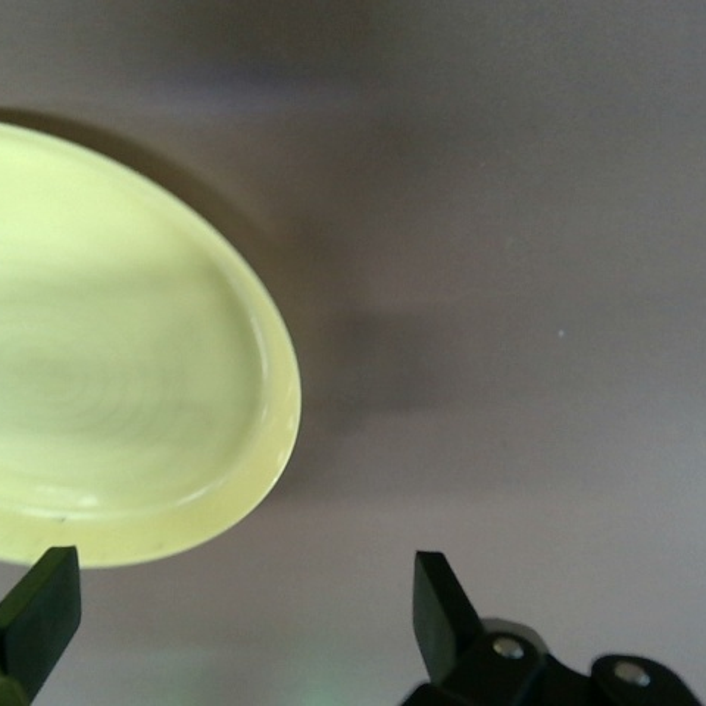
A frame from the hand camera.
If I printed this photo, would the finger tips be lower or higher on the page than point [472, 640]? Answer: higher
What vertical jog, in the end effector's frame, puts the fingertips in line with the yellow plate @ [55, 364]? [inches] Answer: 2.0 inches up
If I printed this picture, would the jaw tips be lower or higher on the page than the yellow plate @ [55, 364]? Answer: lower
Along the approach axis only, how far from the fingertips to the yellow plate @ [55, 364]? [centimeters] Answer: 4.4 centimeters
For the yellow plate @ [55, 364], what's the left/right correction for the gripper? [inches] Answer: 2.8 inches to the left
